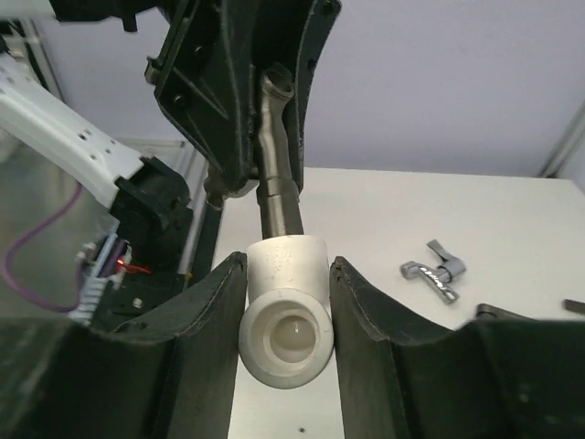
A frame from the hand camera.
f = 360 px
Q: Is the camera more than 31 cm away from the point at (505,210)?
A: yes
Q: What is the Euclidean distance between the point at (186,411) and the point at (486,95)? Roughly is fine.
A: 77 cm
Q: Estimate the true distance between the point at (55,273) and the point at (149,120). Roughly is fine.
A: 36 cm
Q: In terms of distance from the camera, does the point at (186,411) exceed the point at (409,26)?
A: no
